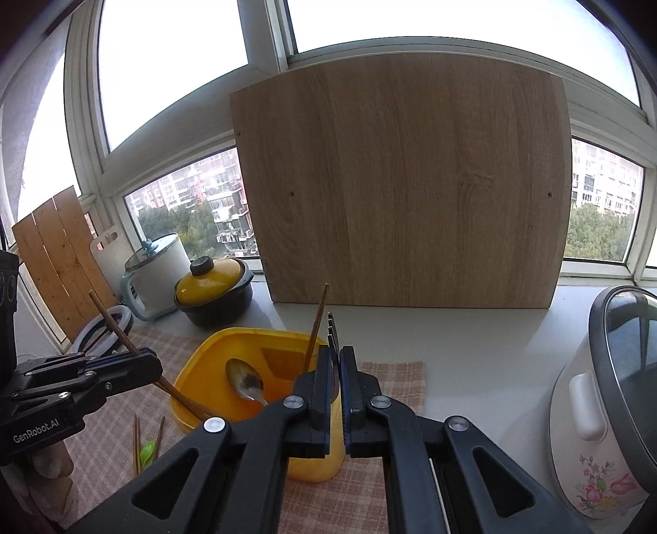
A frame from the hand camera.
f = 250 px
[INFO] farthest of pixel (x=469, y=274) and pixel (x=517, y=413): pixel (x=469, y=274)
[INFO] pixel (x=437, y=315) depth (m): 0.398
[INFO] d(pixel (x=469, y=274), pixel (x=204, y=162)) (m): 0.615
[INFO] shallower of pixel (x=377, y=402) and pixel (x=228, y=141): pixel (x=377, y=402)
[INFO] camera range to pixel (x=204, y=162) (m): 0.503
